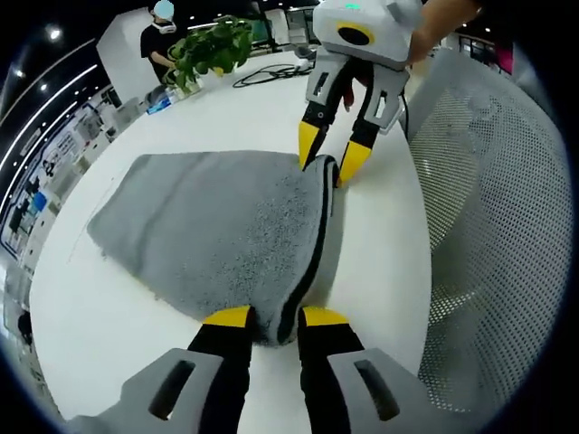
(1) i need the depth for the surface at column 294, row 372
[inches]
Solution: Roughly 3.9 inches.
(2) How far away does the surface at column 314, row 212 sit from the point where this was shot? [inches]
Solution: Roughly 6.2 inches.
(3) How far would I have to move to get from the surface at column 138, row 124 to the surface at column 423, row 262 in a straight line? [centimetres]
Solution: Roughly 111.6 centimetres.
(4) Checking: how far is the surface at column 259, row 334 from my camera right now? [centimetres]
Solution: Roughly 10.4 centimetres.
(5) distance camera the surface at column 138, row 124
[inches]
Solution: Roughly 25.8 inches.
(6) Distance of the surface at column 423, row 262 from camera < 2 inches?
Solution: Nope.
